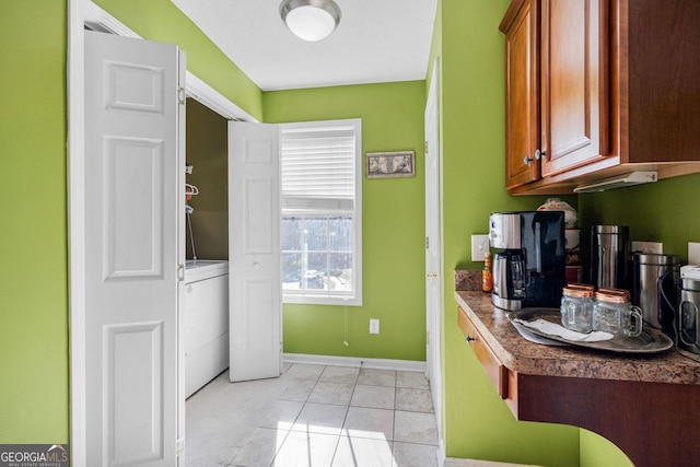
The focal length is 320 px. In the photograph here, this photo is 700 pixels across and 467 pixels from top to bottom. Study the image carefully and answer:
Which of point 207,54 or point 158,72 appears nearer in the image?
point 158,72

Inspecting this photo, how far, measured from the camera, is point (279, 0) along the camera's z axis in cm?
188

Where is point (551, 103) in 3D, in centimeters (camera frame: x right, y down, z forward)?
(73, -47, 116)

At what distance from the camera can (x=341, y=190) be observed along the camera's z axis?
9.88ft

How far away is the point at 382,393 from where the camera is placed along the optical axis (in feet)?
8.02

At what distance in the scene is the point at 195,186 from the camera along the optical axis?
10.2 ft

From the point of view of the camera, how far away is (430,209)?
2352mm

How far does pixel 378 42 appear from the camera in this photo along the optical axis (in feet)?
7.47

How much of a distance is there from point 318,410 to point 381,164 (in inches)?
79.3

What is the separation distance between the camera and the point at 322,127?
296cm

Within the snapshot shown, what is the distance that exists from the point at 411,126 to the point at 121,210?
7.43ft

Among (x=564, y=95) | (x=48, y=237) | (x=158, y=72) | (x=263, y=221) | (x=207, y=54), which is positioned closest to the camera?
(x=564, y=95)

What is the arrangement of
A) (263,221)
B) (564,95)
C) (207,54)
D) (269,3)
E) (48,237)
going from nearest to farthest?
(564,95) → (48,237) → (269,3) → (207,54) → (263,221)

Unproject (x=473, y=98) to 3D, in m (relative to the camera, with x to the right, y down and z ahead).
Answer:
(0.62, -0.68, 1.63)

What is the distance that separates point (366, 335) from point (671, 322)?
2242mm

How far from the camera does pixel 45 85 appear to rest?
1.27 m

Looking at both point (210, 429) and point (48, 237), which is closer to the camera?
point (48, 237)

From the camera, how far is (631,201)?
1.24 metres

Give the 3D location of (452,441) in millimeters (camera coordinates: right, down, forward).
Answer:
(512, 1041, 1608)

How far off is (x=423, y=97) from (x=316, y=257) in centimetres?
175

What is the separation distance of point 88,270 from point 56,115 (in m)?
0.66

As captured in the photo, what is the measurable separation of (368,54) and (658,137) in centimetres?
208

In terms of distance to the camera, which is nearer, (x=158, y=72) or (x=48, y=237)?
(x=48, y=237)
